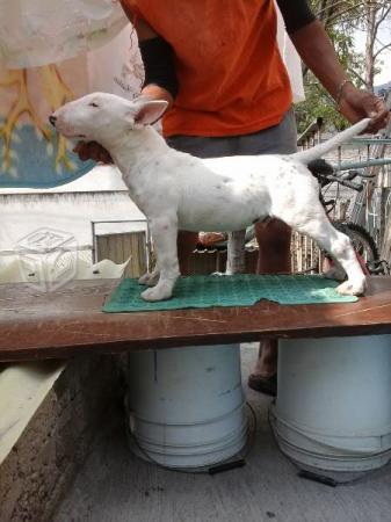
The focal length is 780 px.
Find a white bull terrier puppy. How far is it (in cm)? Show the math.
Position in the image: (205, 186)
Opposite edges: (50, 121), (349, 241)
Size in the image = sqrt((349 - 50)**2 + (241 - 121)**2) = 322 px
True size ~ 76.9 cm
Distance from the camera = focal length * true size / size in the image = 780 * 76.9 / 322 = 186.3 cm
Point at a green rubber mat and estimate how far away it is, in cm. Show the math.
Position in the image: (229, 292)
Opposite edges: (103, 306), (356, 297)
Size in the image = sqrt((356 - 103)**2 + (306 - 297)**2) = 253 px
True size ~ 63.8 cm
Distance from the camera = focal length * true size / size in the image = 780 * 63.8 / 253 = 196.7 cm
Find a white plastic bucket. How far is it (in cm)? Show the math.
Position in the image: (187, 405)
Opposite edges: (174, 348), (200, 466)
Size in the image = sqrt((200 - 174)**2 + (466 - 348)**2) = 121 px
True size ~ 28.2 cm
Distance from the camera = focal length * true size / size in the image = 780 * 28.2 / 121 = 181.8 cm
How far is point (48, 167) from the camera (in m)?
2.51
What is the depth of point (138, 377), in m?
1.85
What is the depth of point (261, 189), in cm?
187.1
